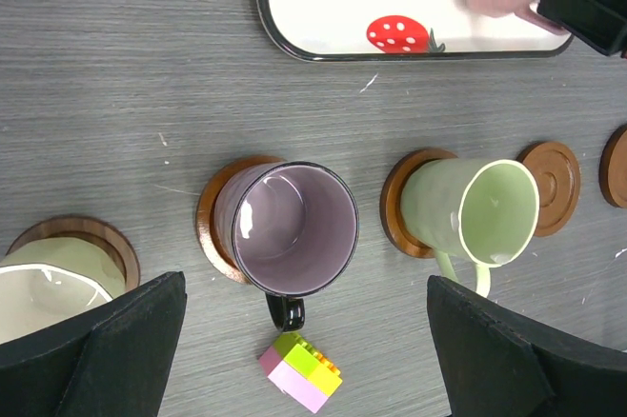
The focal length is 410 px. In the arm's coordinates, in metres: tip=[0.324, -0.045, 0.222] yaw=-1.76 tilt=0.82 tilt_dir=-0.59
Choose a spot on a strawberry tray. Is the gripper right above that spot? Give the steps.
Strawberry tray: pixel (324, 30)
Where the gripper would land: (235, 238)
Gap right in the picture ≈ 0.097 m
Gap up in the picture ≈ 0.159 m
Picture right, in the arm's axes = (cos(yaw), sin(yaw)) = (cos(-1.76), sin(-1.76)) = (-0.188, -0.982)
Picture up, in the arm's axes = (-sin(yaw), cos(yaw)) = (0.982, -0.188)
Move = gap right · picture right + gap up · picture up = 0.097 · (-0.188, -0.982) + 0.159 · (0.982, -0.188) = (0.138, -0.125) m
New position = tip + move = (0.324, -0.045) + (0.138, -0.125) = (0.462, -0.170) m
Distance to move = √(0.138² + (-0.125)²) = 0.186 m
Lined up (within 0.02 m)? 0.186 ≥ 0.02, so no
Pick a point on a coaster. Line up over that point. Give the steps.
Coaster: pixel (405, 242)
Where the gripper would land: (235, 238)
Gap right in the picture ≈ 0.186 m
Gap up in the picture ≈ -0.026 m
Picture right, in the arm's axes = (cos(yaw), sin(yaw)) = (cos(-1.76), sin(-1.76)) = (-0.188, -0.982)
Picture up, in the arm's axes = (-sin(yaw), cos(yaw)) = (0.982, -0.188)
Move = gap right · picture right + gap up · picture up = 0.186 · (-0.188, -0.982) + (-0.026) · (0.982, -0.188) = (-0.060, -0.178) m
New position = tip + move = (0.324, -0.045) + (-0.060, -0.178) = (0.264, -0.223) m
Distance to move = √((-0.060)² + (-0.178)²) = 0.188 m
Lined up to begin with (within 0.02 m)? 0.188 ≥ 0.02, so no
